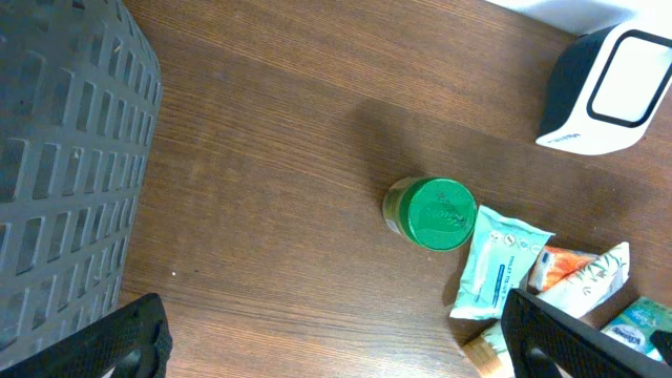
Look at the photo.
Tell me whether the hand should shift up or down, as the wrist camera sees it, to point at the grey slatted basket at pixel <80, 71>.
Up
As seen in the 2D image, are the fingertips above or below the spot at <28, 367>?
Above
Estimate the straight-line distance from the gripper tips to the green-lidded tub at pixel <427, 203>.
8.6in
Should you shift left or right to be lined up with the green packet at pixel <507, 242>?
Right
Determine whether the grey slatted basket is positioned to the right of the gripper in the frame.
No
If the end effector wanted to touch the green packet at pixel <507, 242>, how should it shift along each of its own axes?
7.4in right, 5.7in down and 9.5in forward
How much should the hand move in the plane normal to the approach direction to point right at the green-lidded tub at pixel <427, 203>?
3.1in right and 2.7in down
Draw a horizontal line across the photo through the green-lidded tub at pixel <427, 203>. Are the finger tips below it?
Yes
